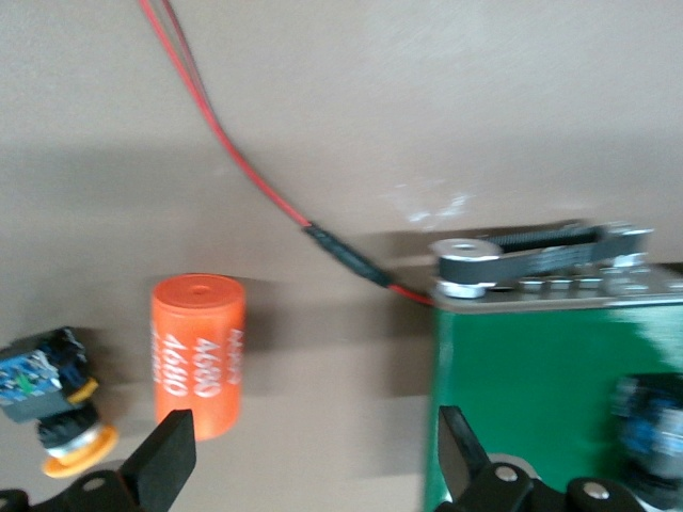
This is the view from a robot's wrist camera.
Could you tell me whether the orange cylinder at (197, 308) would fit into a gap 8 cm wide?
yes
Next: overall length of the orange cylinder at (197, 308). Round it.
9 cm
